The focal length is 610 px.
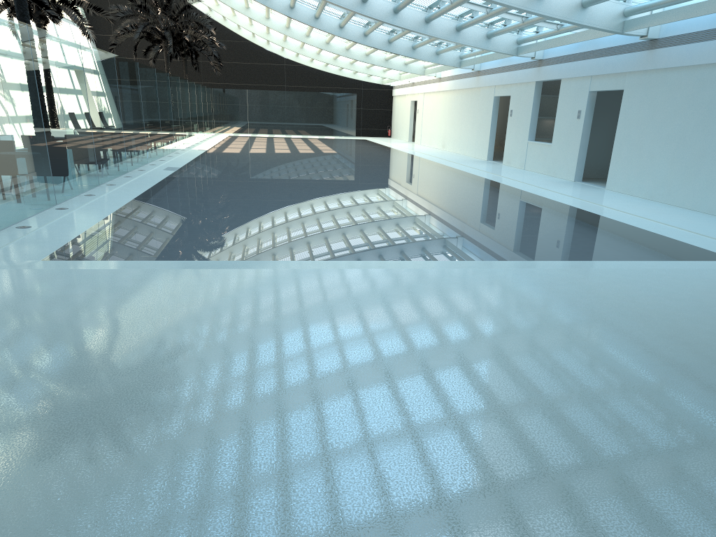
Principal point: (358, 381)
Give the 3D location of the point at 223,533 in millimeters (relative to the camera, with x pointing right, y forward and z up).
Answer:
(-550, 2493, -618)

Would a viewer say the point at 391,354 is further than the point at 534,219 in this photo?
No

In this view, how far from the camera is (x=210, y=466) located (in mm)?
2949

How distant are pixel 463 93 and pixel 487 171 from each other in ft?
31.1

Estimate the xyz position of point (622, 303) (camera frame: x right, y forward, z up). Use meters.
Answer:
(2.51, 5.79, 0.74)

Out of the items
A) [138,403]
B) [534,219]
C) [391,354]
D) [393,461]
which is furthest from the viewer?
[534,219]

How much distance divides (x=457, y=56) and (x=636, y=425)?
24.1 meters

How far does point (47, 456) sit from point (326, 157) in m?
22.0

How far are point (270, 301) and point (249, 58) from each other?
39.8 meters

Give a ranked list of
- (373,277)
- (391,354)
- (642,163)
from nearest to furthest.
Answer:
(391,354) → (373,277) → (642,163)

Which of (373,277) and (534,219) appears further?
(534,219)

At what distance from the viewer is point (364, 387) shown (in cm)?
385

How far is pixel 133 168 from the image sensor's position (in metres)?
16.0

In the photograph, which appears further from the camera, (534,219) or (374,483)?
(534,219)

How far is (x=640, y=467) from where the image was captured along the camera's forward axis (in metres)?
3.06

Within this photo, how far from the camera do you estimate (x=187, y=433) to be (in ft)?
10.6

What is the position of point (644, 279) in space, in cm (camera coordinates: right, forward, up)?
(315, 671, 113)

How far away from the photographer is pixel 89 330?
15.3ft

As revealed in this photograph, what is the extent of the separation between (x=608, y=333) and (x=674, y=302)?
1.42 metres

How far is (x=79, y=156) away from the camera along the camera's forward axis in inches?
452

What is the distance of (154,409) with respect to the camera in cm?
349

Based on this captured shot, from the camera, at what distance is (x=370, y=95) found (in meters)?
41.1

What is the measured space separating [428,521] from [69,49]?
12.1 metres
